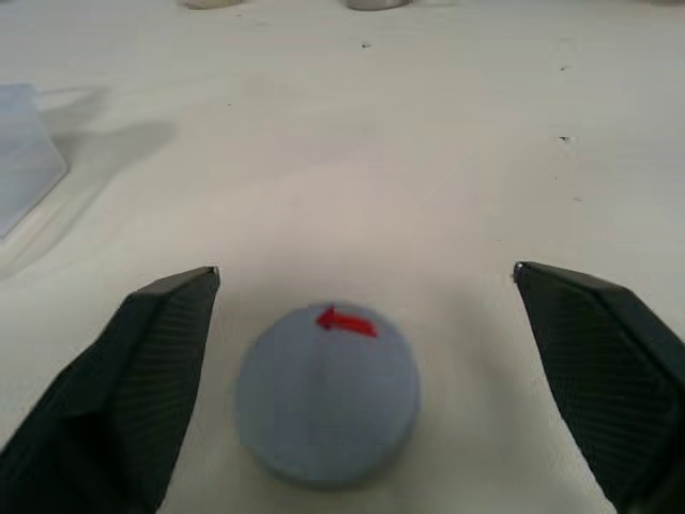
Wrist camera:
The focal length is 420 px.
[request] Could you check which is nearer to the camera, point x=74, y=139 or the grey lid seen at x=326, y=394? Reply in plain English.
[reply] Pretty sure it's the grey lid seen at x=326, y=394.
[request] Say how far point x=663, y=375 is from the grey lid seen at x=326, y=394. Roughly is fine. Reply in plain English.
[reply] 6 cm or so.
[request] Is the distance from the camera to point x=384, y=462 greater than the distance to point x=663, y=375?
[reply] yes
